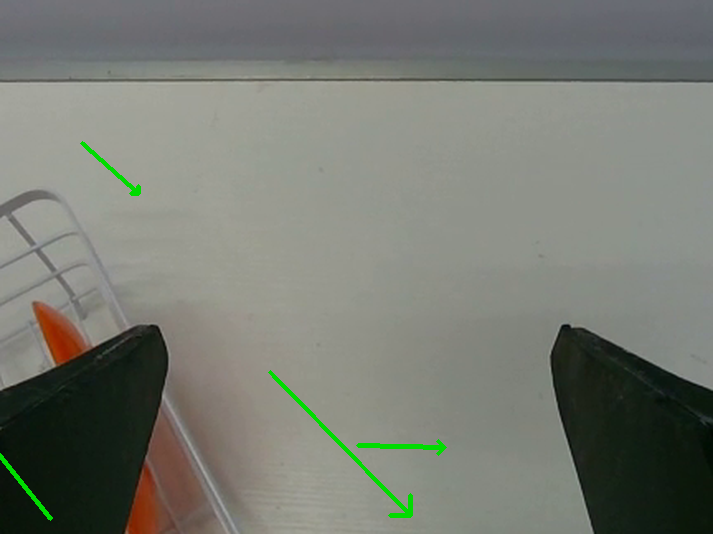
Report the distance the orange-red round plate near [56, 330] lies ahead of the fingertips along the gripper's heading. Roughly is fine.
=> ~4 inches
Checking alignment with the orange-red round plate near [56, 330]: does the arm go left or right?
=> left
